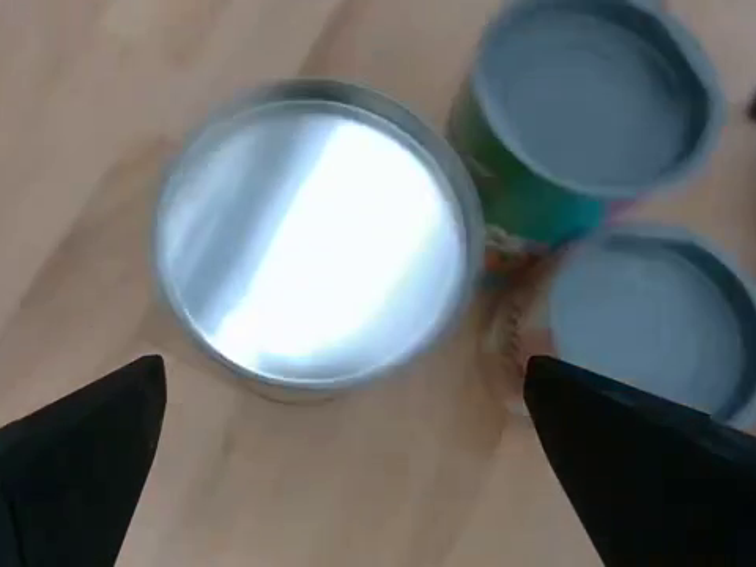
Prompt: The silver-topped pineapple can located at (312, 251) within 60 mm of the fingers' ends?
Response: yes

